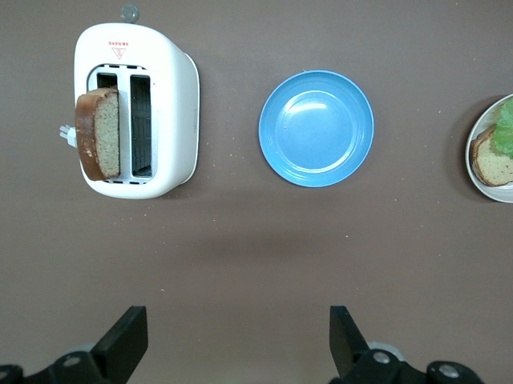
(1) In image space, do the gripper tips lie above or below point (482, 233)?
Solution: In the frame, the gripper tips are below point (482, 233).
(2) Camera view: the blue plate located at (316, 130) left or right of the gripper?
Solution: To grasp the blue plate located at (316, 130), the jaws have to slide right.
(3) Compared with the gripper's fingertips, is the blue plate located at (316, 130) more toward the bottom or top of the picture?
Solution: The blue plate located at (316, 130) is nearer the top of the picture than the gripper's fingertips.
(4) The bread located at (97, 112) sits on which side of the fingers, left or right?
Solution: Horizontally, the bread located at (97, 112) is offset from the gripper to the left.
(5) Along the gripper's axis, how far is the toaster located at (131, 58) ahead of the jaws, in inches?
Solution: Only counting the approach direction, the toaster located at (131, 58) is forward of the fingertip plane by 9.1in.
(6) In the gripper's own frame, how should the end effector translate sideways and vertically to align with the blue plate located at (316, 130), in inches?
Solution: To line the gripper up with the blue plate located at (316, 130) in its own frame, it should move 4.3in to the right and 5.7in up.
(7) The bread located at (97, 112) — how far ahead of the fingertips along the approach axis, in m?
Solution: The along-axis distance from the fingertips to the bread located at (97, 112) works out to 0.183m.
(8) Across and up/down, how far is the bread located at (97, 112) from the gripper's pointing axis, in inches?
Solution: Aligning the claw with the bread located at (97, 112) in the gripper frame takes 6.5in to the left and 5.4in up.
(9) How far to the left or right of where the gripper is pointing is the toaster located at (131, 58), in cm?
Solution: The lateral offset of the toaster located at (131, 58) from the gripper fingertips is 14.6cm to the left.
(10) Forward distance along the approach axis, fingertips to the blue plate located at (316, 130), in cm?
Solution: For the fingertips to be even with the blue plate located at (316, 130), the arm must advance 39.8cm.
